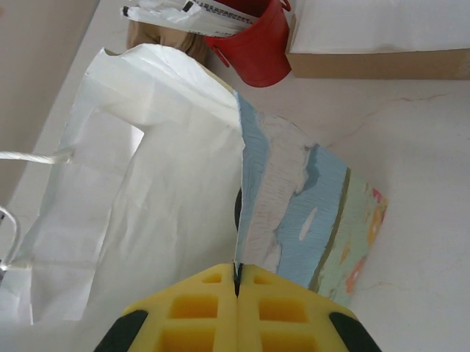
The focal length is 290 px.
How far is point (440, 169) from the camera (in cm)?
30.5
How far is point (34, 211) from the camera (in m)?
0.571
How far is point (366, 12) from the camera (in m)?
0.329
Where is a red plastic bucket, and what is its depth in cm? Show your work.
Position in the image: (255, 51)
Edges: (207, 43), (286, 43)
Span in the image = 286 − 207 = 79 px
True span ≈ 9.9 cm
Depth = focal length × true span / span in the image = 290 × 9.9 / 79 = 36.3 cm
